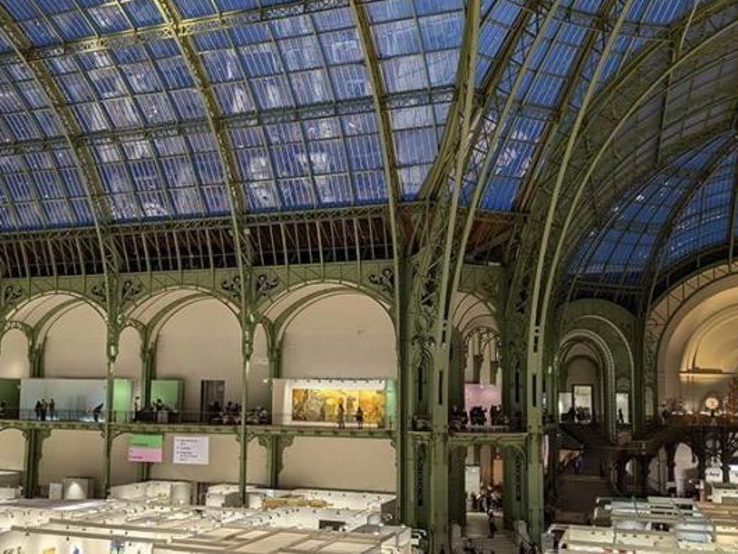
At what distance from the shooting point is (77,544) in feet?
86.9

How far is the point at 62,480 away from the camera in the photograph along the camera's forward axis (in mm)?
48543

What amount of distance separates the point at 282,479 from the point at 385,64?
71.7 feet

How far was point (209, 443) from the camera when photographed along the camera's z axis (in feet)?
155

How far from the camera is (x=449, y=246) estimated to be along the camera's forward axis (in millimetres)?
35451

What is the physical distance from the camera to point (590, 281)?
204 ft

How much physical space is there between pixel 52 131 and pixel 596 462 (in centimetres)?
3997

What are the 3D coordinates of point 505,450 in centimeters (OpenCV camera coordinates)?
(648, 822, 4270)

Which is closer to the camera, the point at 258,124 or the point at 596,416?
the point at 258,124

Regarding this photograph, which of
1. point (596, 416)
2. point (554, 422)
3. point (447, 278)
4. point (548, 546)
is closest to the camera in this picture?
point (548, 546)

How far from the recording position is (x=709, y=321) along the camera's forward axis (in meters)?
62.8

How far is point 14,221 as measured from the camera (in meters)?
46.9

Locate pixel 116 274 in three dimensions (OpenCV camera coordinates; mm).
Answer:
(-13281, -146, 46408)

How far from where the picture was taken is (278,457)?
45101 millimetres

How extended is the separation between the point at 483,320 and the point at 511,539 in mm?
13615

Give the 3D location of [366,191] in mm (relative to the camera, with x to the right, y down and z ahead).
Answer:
(-134, -3890, 40810)

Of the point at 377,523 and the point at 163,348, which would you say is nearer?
the point at 377,523

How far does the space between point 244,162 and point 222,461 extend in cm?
1638

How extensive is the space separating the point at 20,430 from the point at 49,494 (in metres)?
4.52

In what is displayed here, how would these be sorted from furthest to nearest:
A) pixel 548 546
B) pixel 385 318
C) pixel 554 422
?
pixel 554 422 → pixel 385 318 → pixel 548 546

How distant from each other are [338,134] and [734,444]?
3508cm

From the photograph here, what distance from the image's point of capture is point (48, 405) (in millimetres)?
48229

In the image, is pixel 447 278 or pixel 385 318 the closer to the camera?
pixel 447 278
